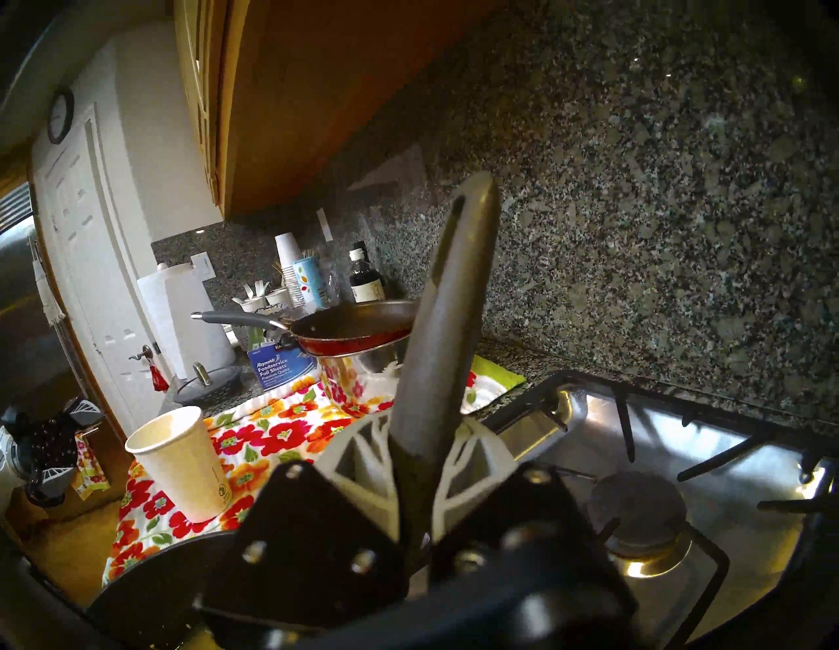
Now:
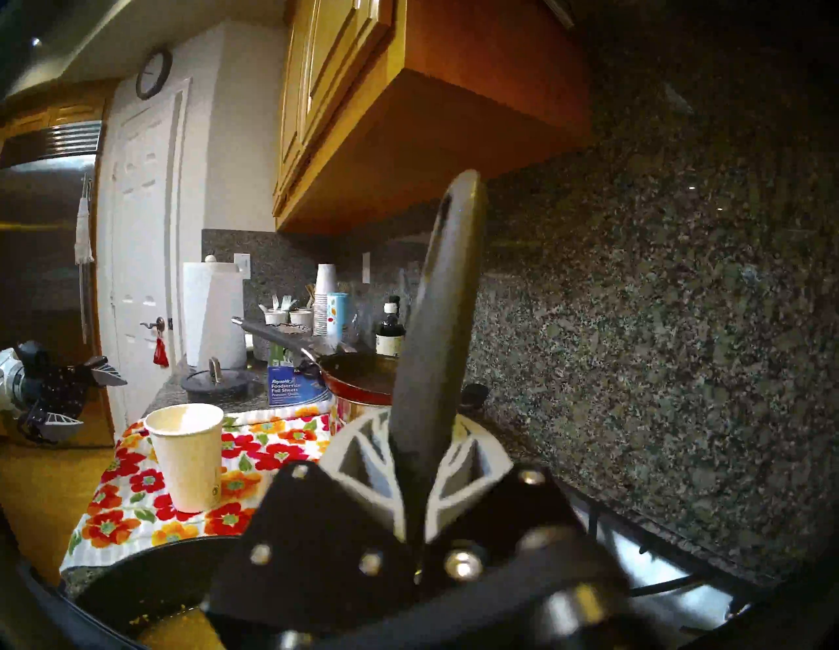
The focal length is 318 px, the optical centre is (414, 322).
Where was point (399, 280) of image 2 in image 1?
[361, 226]
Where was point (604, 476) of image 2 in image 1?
[620, 356]
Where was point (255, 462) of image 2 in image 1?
[260, 449]
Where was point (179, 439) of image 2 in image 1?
[162, 450]
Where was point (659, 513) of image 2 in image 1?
[690, 378]
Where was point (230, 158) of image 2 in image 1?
[153, 162]
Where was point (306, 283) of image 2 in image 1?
[272, 262]
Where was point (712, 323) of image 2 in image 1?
[694, 151]
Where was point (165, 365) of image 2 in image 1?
[166, 388]
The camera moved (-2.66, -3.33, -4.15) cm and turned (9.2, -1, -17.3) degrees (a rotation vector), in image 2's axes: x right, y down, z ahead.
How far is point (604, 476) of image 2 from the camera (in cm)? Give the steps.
Same point in image 1: (620, 356)
Lens distortion: too large to triangulate
Estimated depth ≈ 38.6 cm
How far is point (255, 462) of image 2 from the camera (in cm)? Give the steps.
Same point in image 1: (260, 449)
Lens distortion: too large to triangulate
Estimated depth ≈ 43.2 cm
